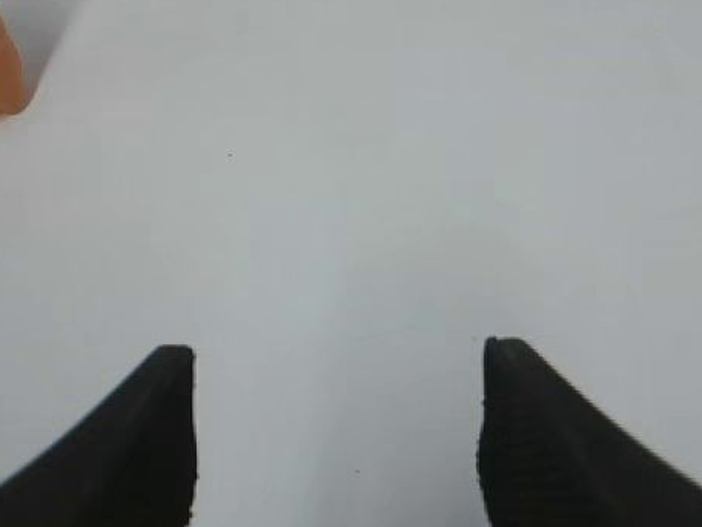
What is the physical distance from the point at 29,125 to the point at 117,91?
5.6 cm

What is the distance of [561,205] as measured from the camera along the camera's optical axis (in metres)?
0.436

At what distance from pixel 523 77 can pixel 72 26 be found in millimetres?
304

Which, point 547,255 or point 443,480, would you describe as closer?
point 443,480

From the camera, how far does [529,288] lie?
1.321 ft

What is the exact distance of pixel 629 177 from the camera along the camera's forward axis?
1.474 feet

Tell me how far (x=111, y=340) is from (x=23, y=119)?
0.558ft

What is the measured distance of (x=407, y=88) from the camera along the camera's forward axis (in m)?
0.487

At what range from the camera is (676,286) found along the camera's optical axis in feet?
1.334

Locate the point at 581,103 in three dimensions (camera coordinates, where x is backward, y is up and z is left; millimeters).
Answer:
(-484, 103, -148)

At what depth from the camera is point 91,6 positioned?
521 millimetres

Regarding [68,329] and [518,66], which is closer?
[68,329]

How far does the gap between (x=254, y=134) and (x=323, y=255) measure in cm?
10.0

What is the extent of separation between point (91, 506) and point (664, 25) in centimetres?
55.4

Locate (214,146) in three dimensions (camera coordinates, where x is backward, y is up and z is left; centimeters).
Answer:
(-45.2, 7.0, 8.2)

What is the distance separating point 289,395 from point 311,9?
11.56 inches

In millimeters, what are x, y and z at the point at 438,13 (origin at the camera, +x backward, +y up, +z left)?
(-532, 178, -62)

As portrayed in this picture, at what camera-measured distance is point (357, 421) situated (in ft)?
1.172

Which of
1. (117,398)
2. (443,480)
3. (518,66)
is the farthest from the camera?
(518,66)

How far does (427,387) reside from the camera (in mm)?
368

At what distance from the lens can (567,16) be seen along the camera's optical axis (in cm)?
53.5

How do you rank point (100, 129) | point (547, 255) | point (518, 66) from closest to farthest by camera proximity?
1. point (547, 255)
2. point (100, 129)
3. point (518, 66)
